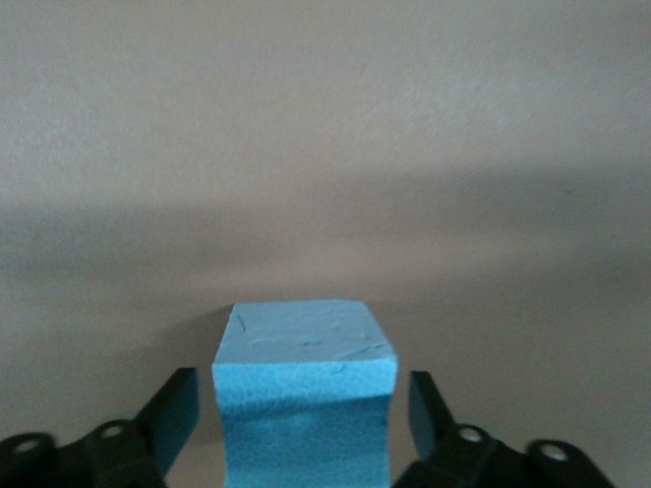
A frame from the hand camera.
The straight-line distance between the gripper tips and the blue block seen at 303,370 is 44 mm.
